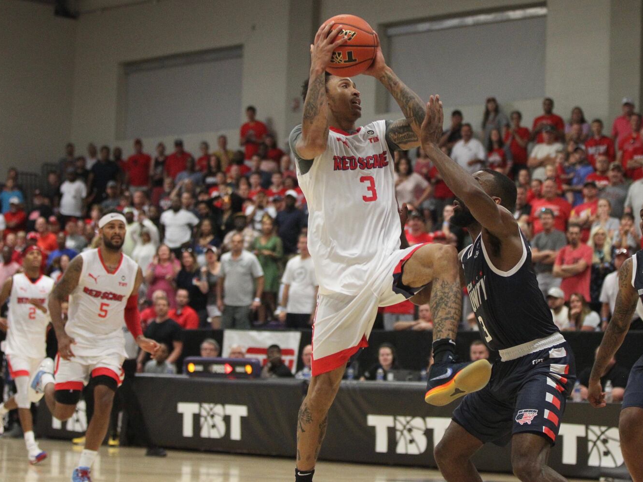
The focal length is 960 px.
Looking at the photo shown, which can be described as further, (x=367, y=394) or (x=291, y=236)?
(x=291, y=236)

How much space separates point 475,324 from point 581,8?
27.4ft

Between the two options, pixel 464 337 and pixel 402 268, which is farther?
pixel 464 337

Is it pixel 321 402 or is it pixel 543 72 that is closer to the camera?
pixel 321 402

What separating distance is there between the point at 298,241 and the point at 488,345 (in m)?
9.75

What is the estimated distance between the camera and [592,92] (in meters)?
17.4

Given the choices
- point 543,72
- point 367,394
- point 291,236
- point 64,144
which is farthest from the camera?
point 64,144

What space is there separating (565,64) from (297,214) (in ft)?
20.0

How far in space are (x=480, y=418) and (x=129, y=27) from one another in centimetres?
2159

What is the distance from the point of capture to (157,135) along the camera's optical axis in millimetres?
24643

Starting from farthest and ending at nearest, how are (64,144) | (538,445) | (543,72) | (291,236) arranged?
1. (64,144)
2. (543,72)
3. (291,236)
4. (538,445)

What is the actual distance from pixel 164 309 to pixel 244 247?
7.63 feet

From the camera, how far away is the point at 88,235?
19.2 m

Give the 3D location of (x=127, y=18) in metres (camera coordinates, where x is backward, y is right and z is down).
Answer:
(-25.13, -5.04, -5.79)

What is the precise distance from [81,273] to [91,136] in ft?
58.1

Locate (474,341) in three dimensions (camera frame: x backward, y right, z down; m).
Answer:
(-11.13, 1.78, 1.16)

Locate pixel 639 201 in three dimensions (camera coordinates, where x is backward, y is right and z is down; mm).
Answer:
(-13182, 4385, -549)

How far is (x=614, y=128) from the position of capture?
15.9 metres

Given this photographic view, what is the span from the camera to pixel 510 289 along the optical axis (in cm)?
523

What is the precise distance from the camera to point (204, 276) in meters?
15.0

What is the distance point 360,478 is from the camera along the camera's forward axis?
923 centimetres

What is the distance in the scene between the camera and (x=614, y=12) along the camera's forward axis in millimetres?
17156

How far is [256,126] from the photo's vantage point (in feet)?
68.4
